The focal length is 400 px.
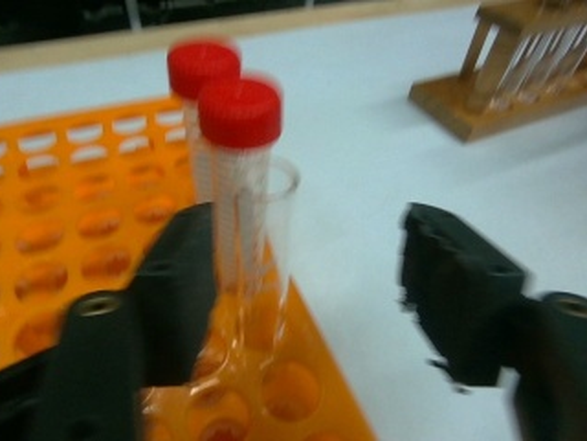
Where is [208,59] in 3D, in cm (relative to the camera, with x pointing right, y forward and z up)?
(-2.4, 10.8, 4.4)

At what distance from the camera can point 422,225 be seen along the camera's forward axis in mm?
93

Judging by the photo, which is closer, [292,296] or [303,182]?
[292,296]

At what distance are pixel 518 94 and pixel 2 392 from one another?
0.367 metres

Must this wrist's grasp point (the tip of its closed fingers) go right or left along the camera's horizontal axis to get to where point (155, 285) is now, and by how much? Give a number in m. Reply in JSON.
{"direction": "left", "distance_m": 0.029}

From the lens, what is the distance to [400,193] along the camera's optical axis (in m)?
0.258

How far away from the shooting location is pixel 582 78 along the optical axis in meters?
0.358

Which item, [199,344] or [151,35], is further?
[151,35]

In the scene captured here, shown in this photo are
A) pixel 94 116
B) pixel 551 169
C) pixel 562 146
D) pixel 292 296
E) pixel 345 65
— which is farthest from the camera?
pixel 345 65

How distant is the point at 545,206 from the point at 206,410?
0.802 feet

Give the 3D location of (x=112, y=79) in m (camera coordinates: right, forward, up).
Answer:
(-0.151, 0.325, 0.117)

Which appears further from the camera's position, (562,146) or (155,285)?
(562,146)

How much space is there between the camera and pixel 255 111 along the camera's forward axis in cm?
9.2

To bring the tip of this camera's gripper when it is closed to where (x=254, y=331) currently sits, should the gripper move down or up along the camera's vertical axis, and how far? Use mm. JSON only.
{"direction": "down", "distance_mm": 29}

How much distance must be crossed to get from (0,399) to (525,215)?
27.3 cm

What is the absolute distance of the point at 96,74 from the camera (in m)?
0.329

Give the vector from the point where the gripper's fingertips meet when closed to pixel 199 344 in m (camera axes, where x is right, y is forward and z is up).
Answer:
(-0.024, -0.032, -0.018)

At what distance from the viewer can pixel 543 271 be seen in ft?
0.737

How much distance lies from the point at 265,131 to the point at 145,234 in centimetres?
8.6

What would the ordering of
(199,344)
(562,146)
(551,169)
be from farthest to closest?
1. (562,146)
2. (551,169)
3. (199,344)

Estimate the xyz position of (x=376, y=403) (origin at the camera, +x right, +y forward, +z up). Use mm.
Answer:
(35, 168, -76)

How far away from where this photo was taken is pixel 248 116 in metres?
0.091

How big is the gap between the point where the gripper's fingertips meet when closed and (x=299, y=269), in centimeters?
9.8

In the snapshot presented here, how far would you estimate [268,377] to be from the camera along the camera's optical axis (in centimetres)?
12.3

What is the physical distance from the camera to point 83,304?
0.223 ft

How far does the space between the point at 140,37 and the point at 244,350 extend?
1.353ft

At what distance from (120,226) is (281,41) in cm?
30.5
